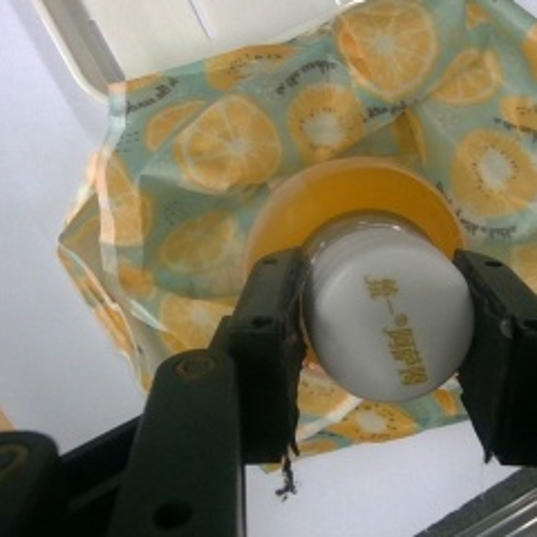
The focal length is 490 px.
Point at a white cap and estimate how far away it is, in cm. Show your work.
Position in the image: (385, 303)
Edge pixels: (389, 227), (389, 399)
Size in the image = 399 − 227 = 172 px
Physical size ≈ 3.3 cm
Distance from the camera = focal length × physical size ÷ size in the image = 490 × 3.3 ÷ 172 = 9.4 cm
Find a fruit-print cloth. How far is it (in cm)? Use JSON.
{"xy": [441, 83], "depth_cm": 25.0}
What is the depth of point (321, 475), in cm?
33.1
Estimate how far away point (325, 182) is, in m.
0.130
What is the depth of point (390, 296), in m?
0.089
